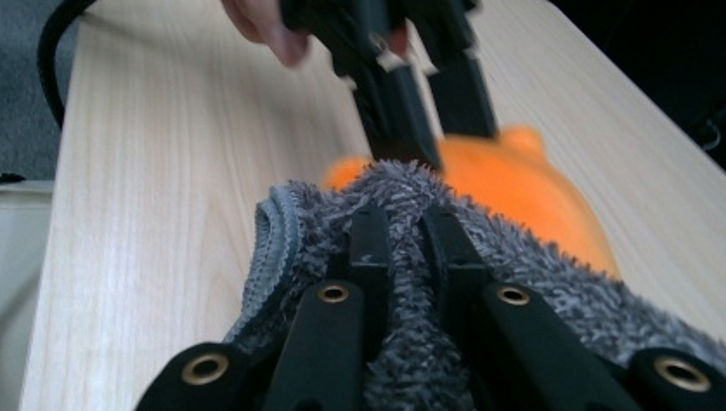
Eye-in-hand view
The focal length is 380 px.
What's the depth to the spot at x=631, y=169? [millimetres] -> Approximately 360 mm.
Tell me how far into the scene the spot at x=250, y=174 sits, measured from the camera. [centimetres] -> Somewhere near 22.0 cm.
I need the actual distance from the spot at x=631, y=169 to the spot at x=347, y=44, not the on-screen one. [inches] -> Straight line: 14.0 in.
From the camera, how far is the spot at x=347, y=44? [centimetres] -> I'd say 12.2 cm.
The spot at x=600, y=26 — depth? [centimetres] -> It's 126.9 cm away.
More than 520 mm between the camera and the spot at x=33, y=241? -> No.
